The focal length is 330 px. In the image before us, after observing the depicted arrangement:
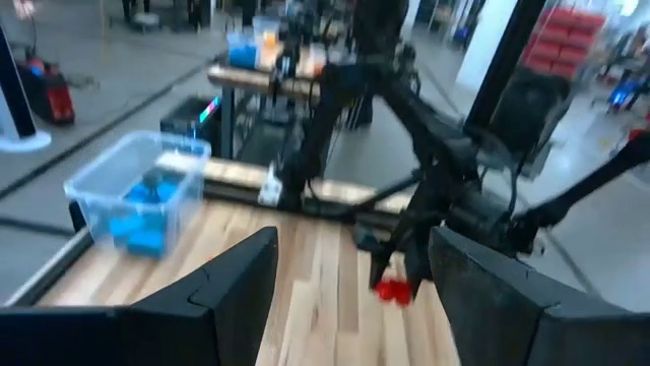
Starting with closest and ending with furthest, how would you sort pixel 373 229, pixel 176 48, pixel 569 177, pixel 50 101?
pixel 373 229 < pixel 50 101 < pixel 569 177 < pixel 176 48

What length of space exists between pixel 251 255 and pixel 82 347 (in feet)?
0.154

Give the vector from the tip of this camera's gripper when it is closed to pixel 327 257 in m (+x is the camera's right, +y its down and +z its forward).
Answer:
(-0.009, 0.142, 0.629)

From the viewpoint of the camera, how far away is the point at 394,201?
0.952m

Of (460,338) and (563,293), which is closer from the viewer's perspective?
(563,293)

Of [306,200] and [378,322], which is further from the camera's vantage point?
[306,200]

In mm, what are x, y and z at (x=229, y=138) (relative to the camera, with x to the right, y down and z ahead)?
(-588, -281, 1971)

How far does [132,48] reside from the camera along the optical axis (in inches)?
181.54

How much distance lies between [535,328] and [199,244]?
72.2 cm

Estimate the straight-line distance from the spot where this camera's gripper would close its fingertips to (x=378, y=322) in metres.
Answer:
0.569

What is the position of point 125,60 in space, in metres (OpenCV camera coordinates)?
(-2.580, -1.600, 4.168)

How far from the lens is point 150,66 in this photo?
4126 mm

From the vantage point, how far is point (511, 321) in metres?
0.067

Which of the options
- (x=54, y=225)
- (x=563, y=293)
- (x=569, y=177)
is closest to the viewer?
(x=563, y=293)

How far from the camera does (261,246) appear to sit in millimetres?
88

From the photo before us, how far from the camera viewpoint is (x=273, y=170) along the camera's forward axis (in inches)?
37.90

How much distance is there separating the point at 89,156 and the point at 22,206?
0.628m

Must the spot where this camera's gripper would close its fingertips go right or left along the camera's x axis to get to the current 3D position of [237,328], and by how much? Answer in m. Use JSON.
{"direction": "left", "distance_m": 0.029}

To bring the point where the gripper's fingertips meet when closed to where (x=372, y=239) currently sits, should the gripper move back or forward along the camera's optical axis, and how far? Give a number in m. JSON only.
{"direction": "forward", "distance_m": 0.384}

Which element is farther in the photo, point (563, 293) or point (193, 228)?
point (193, 228)

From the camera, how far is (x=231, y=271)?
0.237ft

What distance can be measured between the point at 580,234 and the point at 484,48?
10.391 feet

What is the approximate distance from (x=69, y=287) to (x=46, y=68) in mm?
2821

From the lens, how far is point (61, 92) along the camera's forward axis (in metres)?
2.576

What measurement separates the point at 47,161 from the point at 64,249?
85.79 inches

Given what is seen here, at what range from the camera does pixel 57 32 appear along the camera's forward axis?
14.965 feet

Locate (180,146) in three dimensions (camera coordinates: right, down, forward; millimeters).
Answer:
(-345, -91, 770)
